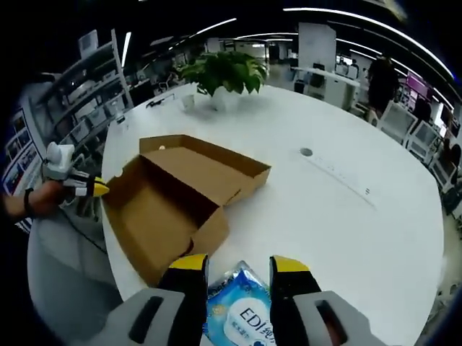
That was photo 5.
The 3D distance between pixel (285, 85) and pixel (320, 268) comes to 460.0 cm.
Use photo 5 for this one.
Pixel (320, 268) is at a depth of 20.8 cm.
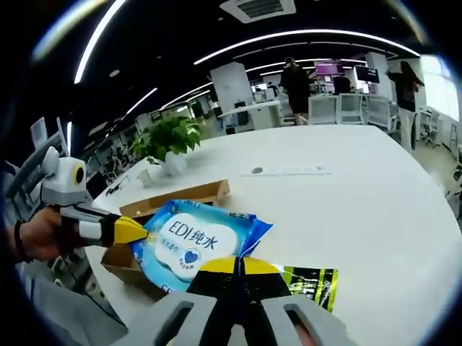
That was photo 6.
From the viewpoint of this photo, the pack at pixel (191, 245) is 14.3 cm away.
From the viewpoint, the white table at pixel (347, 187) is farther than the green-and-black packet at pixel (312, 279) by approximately 14.3 cm.
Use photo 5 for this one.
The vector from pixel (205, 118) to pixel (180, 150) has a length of 28.0 cm.
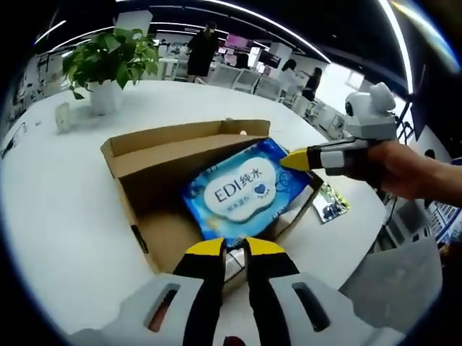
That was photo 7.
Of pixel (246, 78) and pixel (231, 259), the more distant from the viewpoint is pixel (246, 78).
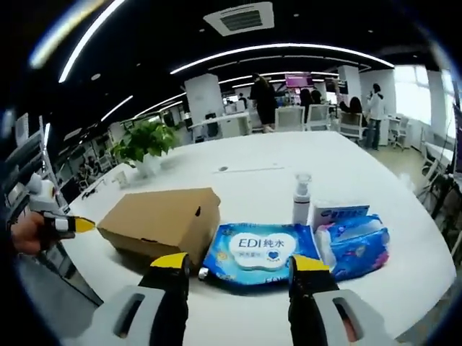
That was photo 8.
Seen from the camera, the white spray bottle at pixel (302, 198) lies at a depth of 22.9 cm.
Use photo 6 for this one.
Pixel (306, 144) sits 62.3 cm from the camera.
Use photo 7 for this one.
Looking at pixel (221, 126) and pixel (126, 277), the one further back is pixel (221, 126).
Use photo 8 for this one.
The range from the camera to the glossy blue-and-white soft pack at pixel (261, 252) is 21.7 cm.
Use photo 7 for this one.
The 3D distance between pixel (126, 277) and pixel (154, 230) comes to 8.5 cm.
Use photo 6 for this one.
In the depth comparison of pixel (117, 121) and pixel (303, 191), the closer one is pixel (303, 191).
